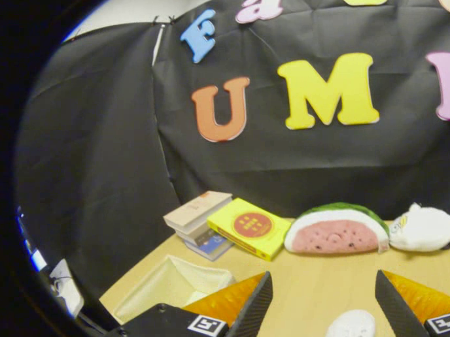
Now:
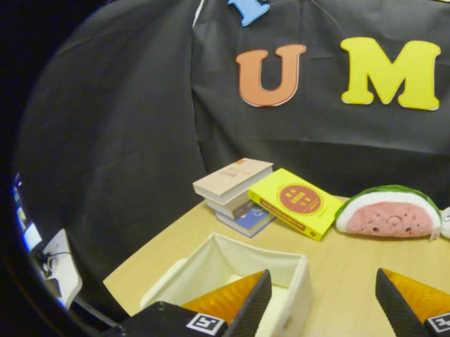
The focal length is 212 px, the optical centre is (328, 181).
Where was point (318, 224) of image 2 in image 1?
[268, 247]
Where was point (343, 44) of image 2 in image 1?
[280, 70]
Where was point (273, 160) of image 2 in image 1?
[233, 191]
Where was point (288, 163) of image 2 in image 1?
[247, 193]
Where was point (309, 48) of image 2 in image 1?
[252, 79]
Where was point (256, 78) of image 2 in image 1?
[210, 114]
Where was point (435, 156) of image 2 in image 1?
[383, 168]
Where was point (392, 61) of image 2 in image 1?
[326, 80]
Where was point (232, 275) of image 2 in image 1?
[194, 292]
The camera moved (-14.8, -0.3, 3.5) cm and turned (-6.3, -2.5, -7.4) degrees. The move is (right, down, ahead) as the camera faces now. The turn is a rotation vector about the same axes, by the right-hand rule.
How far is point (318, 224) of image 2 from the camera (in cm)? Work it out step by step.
Same point in image 1: (268, 247)
Lens distortion: too large to triangulate
Estimated depth ≈ 54.9 cm
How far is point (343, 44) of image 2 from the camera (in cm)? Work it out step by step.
Same point in image 1: (280, 70)
Lens distortion: too large to triangulate
Estimated depth ≈ 62.7 cm
